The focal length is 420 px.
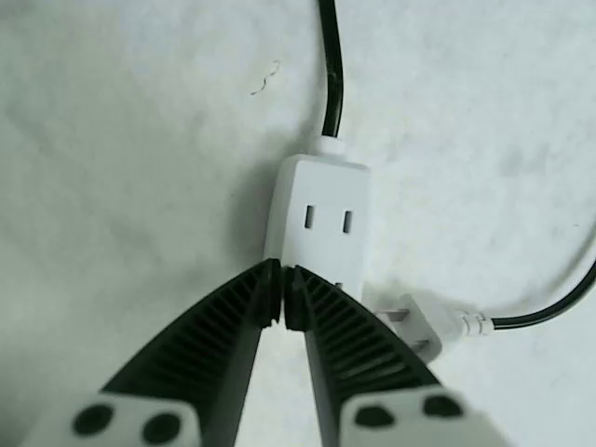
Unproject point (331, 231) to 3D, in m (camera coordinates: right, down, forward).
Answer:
(0.014, 0.005, 0.155)

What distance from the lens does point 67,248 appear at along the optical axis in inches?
5.68

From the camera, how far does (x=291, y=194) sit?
0.488 feet

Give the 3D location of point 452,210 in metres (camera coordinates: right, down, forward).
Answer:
(0.071, -0.003, 0.188)

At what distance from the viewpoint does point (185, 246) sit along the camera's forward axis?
156mm

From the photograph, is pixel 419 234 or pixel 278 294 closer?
pixel 278 294

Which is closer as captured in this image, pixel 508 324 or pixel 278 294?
pixel 278 294

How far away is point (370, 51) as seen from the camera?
0.17m

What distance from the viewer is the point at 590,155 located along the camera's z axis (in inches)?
8.04

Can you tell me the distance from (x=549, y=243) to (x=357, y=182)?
11.5 centimetres

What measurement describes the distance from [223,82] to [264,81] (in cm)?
1.5

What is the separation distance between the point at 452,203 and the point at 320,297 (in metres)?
0.10

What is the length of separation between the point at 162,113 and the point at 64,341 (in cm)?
8.6

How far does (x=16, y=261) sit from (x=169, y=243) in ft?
0.16

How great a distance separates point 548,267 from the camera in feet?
0.68

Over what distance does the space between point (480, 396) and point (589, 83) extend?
0.16 meters

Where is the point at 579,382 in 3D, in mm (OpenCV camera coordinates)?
(154, 89, 226)

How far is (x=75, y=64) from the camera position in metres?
0.14

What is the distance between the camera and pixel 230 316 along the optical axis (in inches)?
4.41

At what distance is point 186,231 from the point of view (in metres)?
0.15

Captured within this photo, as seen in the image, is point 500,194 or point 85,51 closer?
point 85,51
